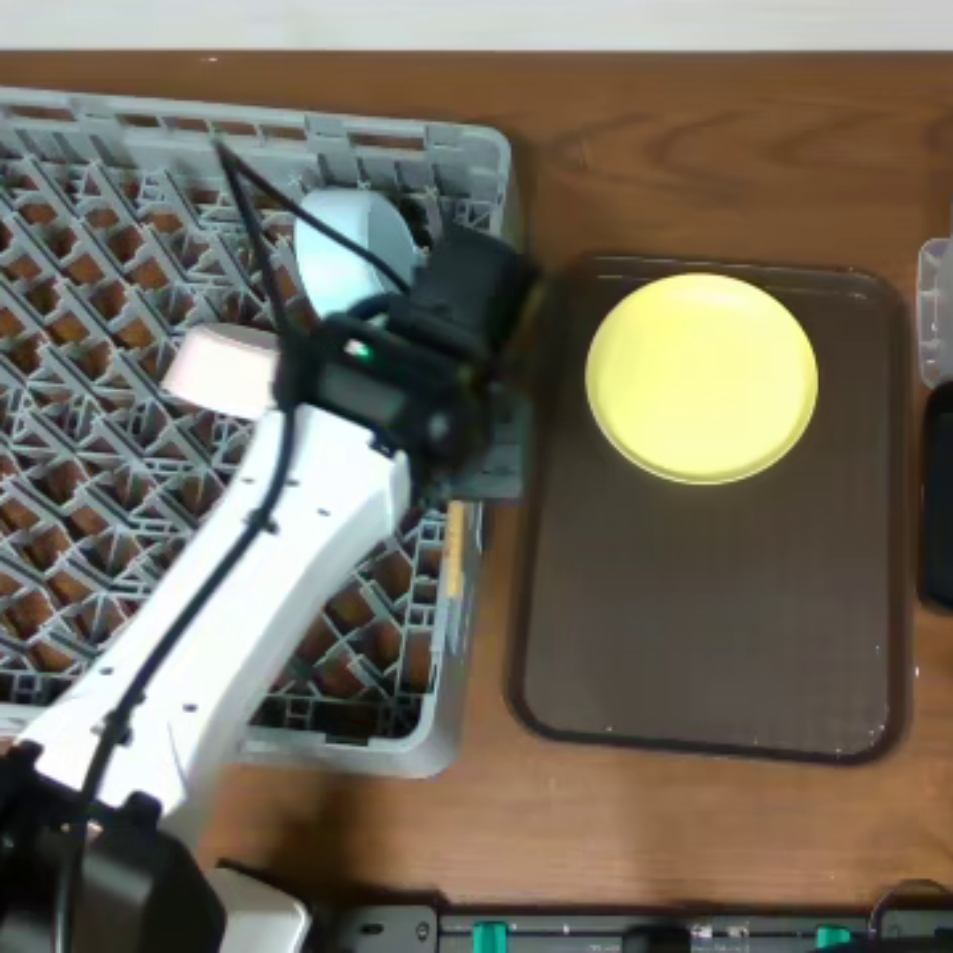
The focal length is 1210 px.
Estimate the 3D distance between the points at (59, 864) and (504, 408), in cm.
34.4
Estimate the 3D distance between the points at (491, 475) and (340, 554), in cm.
20.6
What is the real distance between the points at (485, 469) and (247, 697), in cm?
26.1
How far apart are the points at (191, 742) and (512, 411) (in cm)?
31.9
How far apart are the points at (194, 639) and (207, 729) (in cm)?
3.4
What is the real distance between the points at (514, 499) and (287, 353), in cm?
20.8
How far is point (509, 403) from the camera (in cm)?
70.2
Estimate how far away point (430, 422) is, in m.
0.53
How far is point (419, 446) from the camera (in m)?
0.53
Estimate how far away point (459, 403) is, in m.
0.53
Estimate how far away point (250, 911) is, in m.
0.60
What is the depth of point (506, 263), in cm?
60.0
